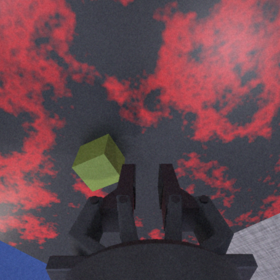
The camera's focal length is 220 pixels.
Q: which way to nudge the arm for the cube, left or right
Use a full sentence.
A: For alignment with the cube, the direction of travel is left.
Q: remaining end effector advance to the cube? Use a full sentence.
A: In the gripper's forward direction, the gap from the tips to the cube measures 2.7 centimetres.
